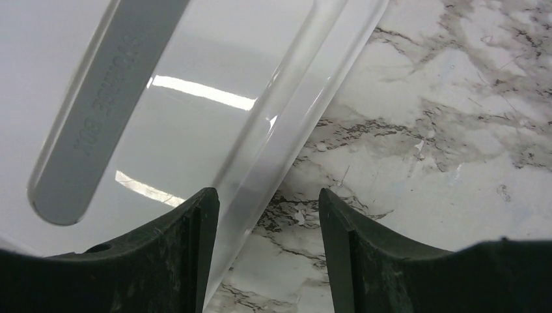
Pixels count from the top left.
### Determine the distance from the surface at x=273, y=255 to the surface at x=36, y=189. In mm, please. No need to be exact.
148 mm

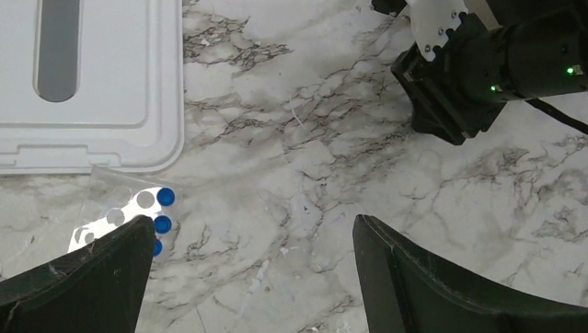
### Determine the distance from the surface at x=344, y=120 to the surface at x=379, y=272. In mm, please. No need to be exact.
321 mm

